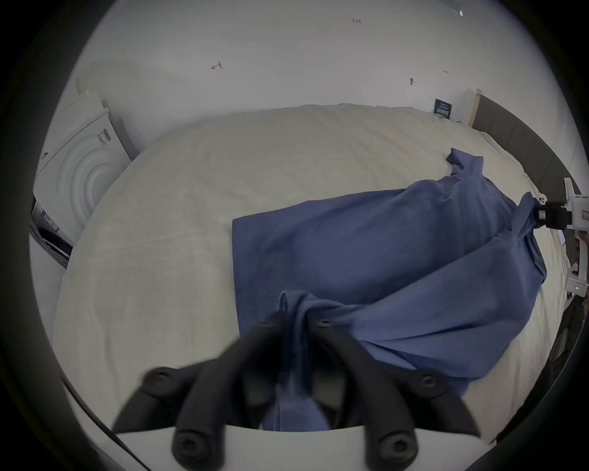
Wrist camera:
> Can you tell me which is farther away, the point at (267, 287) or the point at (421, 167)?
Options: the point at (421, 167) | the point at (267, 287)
the point at (421, 167)
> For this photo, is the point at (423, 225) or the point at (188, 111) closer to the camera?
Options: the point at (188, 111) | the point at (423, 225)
the point at (423, 225)
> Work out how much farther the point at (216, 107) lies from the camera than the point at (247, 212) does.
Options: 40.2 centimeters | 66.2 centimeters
40.2 centimeters
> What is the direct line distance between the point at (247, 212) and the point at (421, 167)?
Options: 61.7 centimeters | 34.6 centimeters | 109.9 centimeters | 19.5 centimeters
34.6 centimeters
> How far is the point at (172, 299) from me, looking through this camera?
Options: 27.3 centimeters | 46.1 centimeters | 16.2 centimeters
16.2 centimeters
